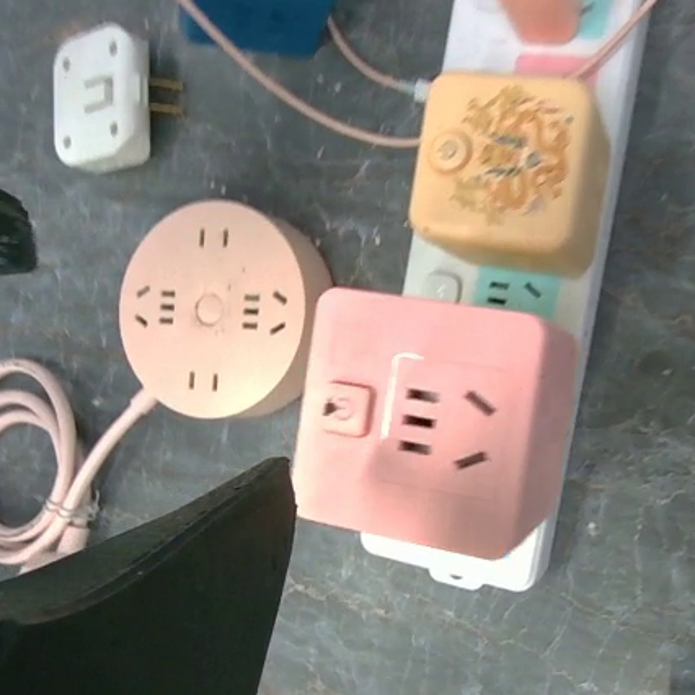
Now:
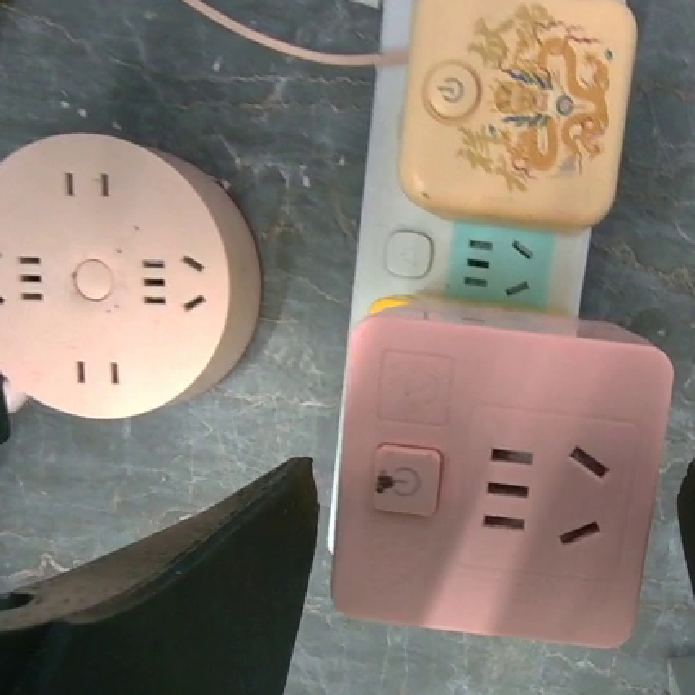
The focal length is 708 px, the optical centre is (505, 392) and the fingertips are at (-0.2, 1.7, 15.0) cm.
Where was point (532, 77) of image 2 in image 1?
[509, 139]
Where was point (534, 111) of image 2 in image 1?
[509, 165]
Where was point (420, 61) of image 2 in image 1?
[428, 131]
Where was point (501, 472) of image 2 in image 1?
[415, 407]
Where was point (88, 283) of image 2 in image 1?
[206, 311]
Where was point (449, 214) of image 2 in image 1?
[455, 249]
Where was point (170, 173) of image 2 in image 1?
[270, 229]
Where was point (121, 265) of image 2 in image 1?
[229, 298]
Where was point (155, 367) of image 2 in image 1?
[245, 378]
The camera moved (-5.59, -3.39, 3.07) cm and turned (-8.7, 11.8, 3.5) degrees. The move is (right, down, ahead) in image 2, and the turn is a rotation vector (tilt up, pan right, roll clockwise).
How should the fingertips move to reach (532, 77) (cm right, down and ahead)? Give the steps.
In image 1: (509, 139)
Lens distortion: small
Without the rotation = (509, 139) rotated by (8.7, -11.8, -3.5) degrees = (335, 7)
Disparity in x = 335 - 532 = -197 px
Pixels from centre = 335 - 505 = -170 px
Depth = (focal length * move right - pixels from centre * move ahead) / disparity = (708 * (-5.59) - (-170) * 3.07) / (-197) = (-3957.72 - (-521.9)) / (-197) = -3435.82 / (-197) = 17.4 cm
Right of the camera = (x - centre x) * depth / focal length = (532 - 505) * 17.4 / 708 = 0.7 cm
Down from the camera = (y - centre y) * depth / focal length = (77 - 392) * 17.4 / 708 = -7.7 cm
From the fingertips = (right, down, depth) - fingertips = (0.7, -7.7, 17.4) - (-0.2, 1.7, 15.0) = (0.9, -9.4, 2.4) cm
Between the fingers? no
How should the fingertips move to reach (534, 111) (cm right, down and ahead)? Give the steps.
In image 1: (509, 165)
Lens distortion: small
Without the rotation = (509, 165) rotated by (8.7, -11.8, -3.5) degrees = (338, 37)
Disparity in x = 338 - 534 = -196 px
Pixels from centre = 338 - 505 = -167 px
Depth = (focal length * move right - pixels from centre * move ahead) / disparity = (708 * (-5.59) - (-167) * 3.07) / (-196) = (-3957.72 - (-512.69)) / (-196) = -3445.03 / (-196) = 17.6 cm
Right of the camera = (x - centre x) * depth / focal length = (534 - 505) * 17.6 / 708 = 0.7 cm
Down from the camera = (y - centre y) * depth / focal length = (111 - 392) * 17.6 / 708 = -7.0 cm
From the fingertips = (right, down, depth) - fingertips = (0.7, -7.0, 17.6) - (-0.2, 1.7, 15.0) = (0.9, -8.7, 2.6) cm
Between the fingers? no
